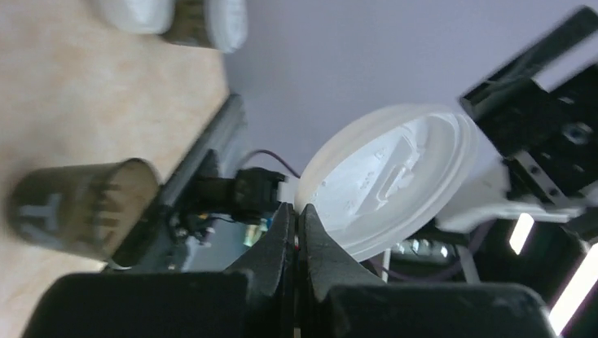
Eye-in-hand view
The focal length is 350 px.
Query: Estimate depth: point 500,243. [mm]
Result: roughly 4006 mm
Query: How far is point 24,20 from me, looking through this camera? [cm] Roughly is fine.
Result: roughly 28 cm
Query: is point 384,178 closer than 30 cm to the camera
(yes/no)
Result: yes
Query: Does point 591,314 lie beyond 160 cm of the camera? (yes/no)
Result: yes
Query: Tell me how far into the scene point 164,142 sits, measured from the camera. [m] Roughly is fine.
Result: roughly 0.51 m
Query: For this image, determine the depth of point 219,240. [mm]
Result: roughly 735 mm
